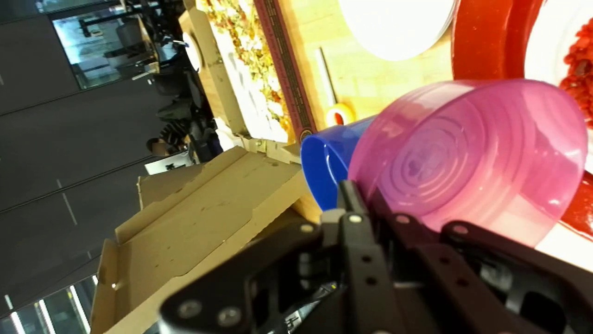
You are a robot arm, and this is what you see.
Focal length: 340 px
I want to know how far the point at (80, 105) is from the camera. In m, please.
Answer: approx. 3.52m
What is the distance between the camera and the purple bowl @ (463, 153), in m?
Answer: approx. 0.20m
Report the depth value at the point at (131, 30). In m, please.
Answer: approx. 3.59m
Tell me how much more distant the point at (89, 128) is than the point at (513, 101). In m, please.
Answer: approx. 3.39m
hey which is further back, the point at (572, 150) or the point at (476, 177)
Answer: the point at (476, 177)
